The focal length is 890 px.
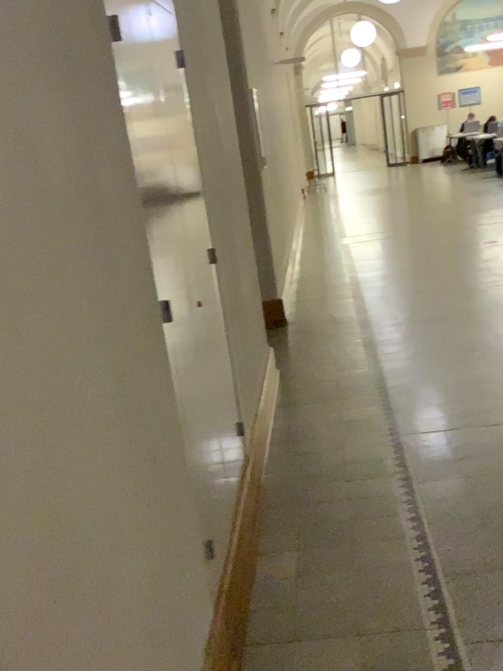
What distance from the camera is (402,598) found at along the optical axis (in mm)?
2813

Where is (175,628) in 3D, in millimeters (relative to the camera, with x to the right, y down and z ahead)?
(-177, 683, 2053)

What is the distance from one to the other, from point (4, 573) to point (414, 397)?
12.4 feet

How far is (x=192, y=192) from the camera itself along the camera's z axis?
280 centimetres

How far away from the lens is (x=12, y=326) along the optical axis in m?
1.27

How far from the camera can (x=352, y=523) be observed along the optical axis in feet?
11.2

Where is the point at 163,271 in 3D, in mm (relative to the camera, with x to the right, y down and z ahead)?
(-251, -182, 2555)

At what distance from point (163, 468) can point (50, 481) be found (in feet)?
2.67

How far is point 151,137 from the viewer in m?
2.76

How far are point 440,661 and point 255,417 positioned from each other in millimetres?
1521

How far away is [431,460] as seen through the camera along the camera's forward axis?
387cm

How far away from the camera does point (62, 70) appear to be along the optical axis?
1761mm

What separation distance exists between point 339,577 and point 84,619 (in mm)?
1721

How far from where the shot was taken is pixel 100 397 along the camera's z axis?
5.62 feet

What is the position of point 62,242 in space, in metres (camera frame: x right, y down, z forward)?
(-0.33, -0.16, 1.59)

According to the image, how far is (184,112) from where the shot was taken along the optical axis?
2936 millimetres
